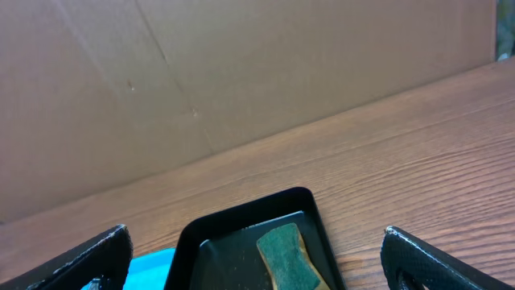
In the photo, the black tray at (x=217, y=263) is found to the left of the gripper.
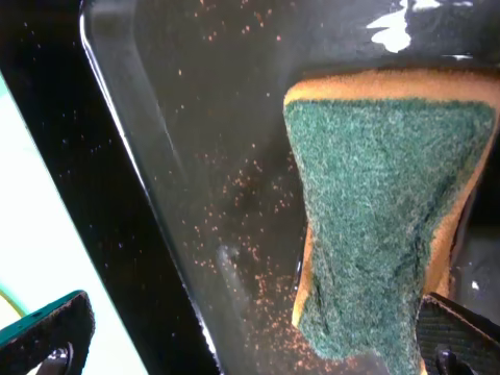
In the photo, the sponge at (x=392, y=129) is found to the right of the gripper.
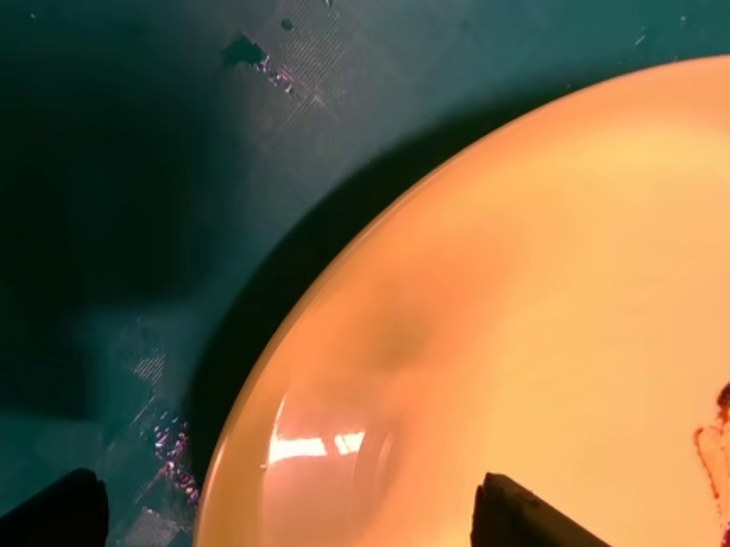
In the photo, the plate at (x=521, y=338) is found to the right of the gripper.
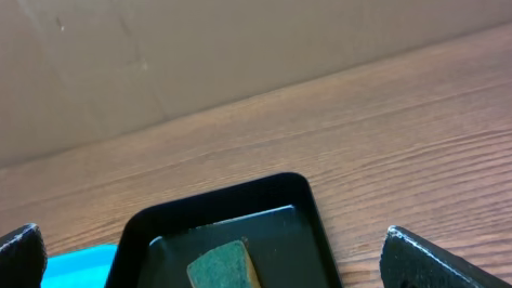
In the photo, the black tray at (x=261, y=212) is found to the right of the gripper.
